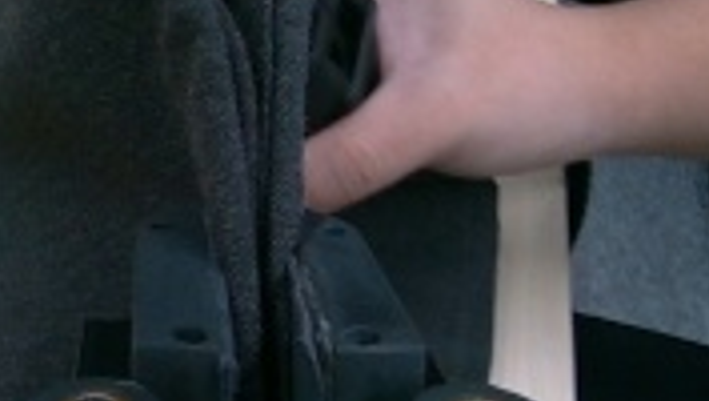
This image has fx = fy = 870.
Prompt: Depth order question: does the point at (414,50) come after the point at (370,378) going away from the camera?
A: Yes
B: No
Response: A: Yes

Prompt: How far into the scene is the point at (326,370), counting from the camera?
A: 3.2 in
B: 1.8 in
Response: A: 3.2 in

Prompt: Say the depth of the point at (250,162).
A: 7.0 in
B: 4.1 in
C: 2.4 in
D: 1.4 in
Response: B: 4.1 in

